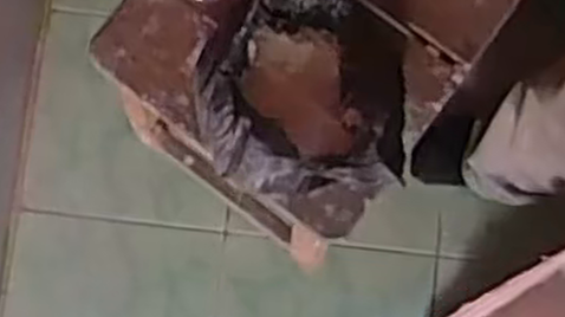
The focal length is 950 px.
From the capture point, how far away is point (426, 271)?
4.386 feet

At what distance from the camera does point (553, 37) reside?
4.405ft

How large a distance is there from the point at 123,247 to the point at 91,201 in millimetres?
82

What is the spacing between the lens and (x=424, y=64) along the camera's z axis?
84.5 centimetres

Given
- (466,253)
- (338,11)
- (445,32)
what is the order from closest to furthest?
(338,11) < (445,32) < (466,253)

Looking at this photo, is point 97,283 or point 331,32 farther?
point 97,283

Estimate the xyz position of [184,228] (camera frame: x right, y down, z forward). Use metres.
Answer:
(-0.140, 0.101, 1.359)

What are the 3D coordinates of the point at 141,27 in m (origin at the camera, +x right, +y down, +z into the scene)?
(-0.130, -0.120, 0.860)

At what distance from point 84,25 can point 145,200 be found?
10.88 inches

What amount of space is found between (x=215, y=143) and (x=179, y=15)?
0.139 metres

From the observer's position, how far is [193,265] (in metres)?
1.359

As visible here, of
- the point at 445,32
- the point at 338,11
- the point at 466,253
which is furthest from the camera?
the point at 466,253

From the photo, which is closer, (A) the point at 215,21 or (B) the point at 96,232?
(A) the point at 215,21

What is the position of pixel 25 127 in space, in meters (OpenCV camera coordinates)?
(-0.363, -0.044, 1.321)

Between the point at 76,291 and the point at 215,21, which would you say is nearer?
the point at 215,21

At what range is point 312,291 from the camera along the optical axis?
134.6cm

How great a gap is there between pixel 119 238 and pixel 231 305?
0.186 m

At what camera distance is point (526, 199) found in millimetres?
1295

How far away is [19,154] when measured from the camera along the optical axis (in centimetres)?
132.0

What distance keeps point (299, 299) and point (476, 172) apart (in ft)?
1.000

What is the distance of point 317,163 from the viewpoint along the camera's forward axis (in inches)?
29.71

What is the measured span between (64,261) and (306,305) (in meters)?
0.351

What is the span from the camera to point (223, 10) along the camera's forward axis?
0.849 meters
